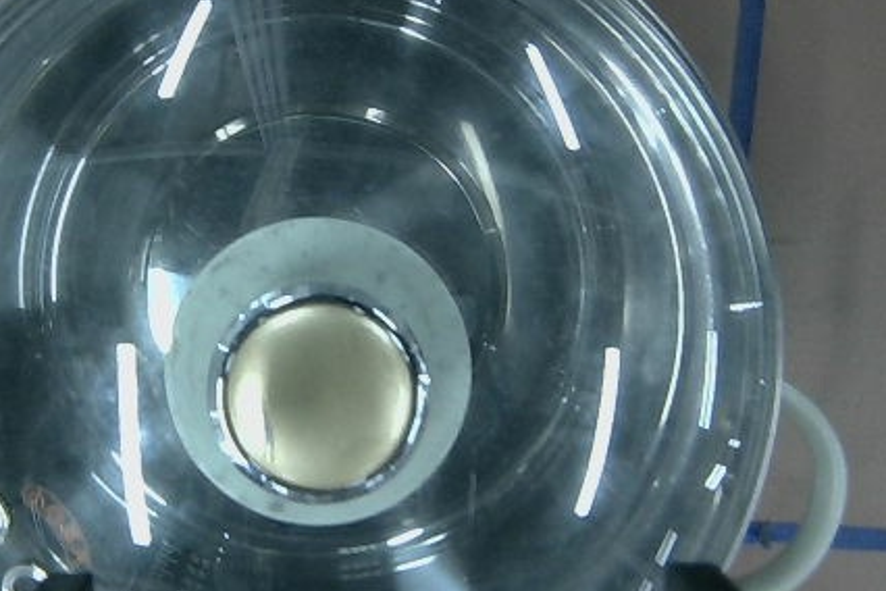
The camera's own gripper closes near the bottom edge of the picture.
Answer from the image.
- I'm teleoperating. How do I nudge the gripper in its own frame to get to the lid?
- Estimate: 1.0 cm to the left, 4.3 cm up and 4.4 cm forward.
